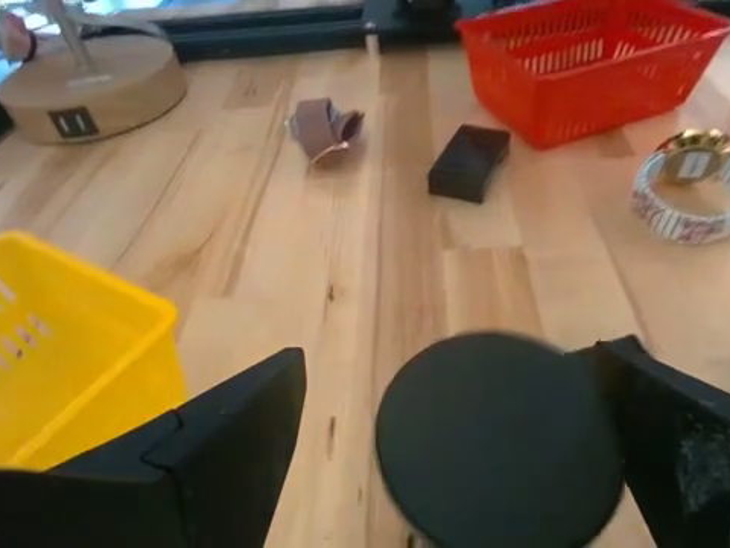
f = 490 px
In this picture, how far from the camera is the spot at pixel <368, 518>? A rough figure will do. Tell me briefly.
Answer: About 176 mm from the camera.
In this picture, how far from the camera is the spot at pixel <23, 125>? A rough figure will do. Tell me briefly.
Answer: About 410 mm from the camera.
In this picture, how far from the camera is the spot at pixel <596, 280>? A rough figure will do. Tell me briefly.
Answer: About 237 mm from the camera.
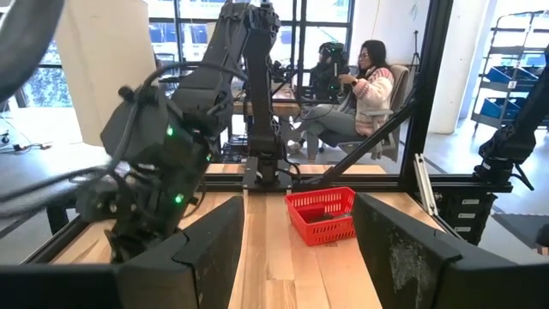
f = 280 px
In this picture, how far from the camera is the spot at pixel <182, 146>? A rough figure will do. Tell me briefly.
Answer: About 284 mm from the camera.
In this picture, how far from the camera is the spot at pixel <346, 20>? A rough figure will do. Tell me briefly.
Answer: About 4170 mm from the camera.
In this picture, how far from the camera is the spot at pixel <189, 46>? A rough figure will do. Tell me briefly.
Answer: About 4128 mm from the camera.
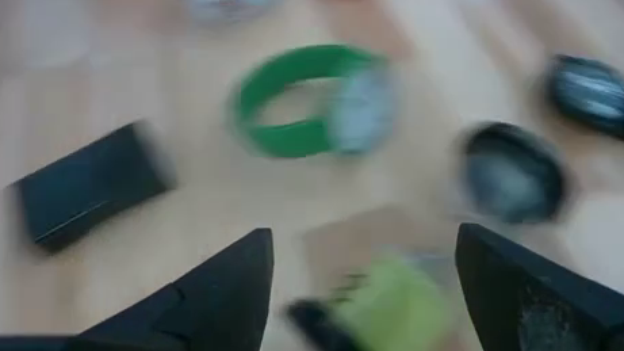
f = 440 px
In this picture, how far from the camera is the spot at pixel <594, 151>? A rough figure will do. Tell me briefly.
Answer: About 189 mm from the camera.
In this picture, how far from the camera is the spot at pixel <433, 199>? A rough figure will do. Tell me briefly.
Answer: About 186 mm from the camera.
In this picture, how far from the camera is the spot at pixel <45, 180>? A rough figure will do. Tell me briefly.
Answer: About 192 mm from the camera.
